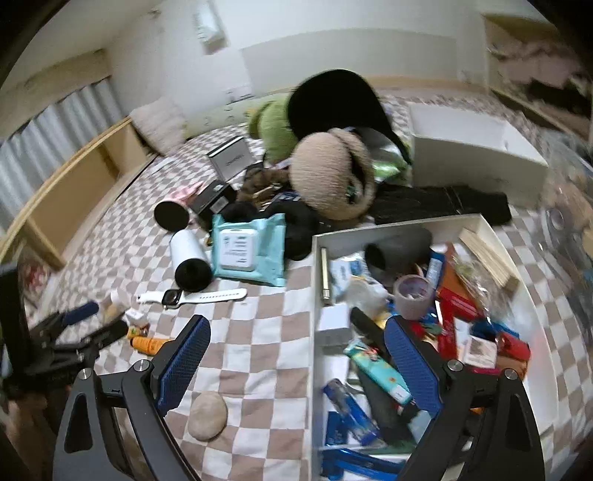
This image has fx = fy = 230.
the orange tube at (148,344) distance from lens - 29.3 centimeters
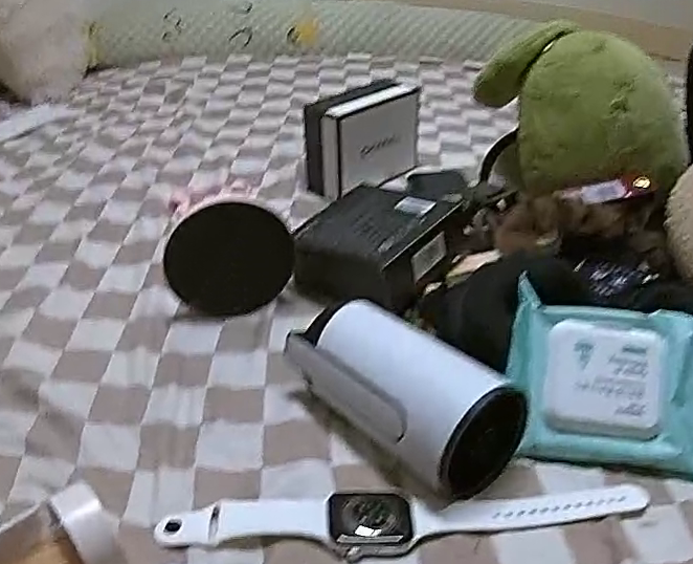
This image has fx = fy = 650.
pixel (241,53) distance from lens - 110.3 centimeters
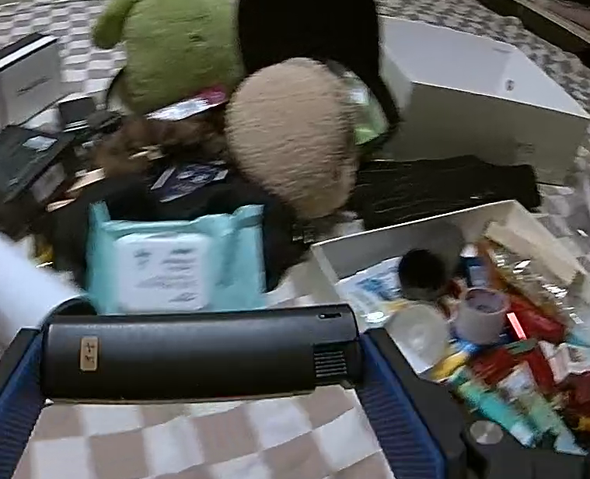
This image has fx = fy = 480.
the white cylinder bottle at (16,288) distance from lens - 29.1 centimeters
